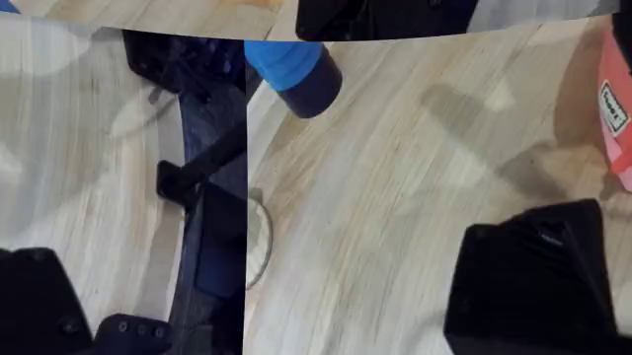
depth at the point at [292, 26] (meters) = 0.399
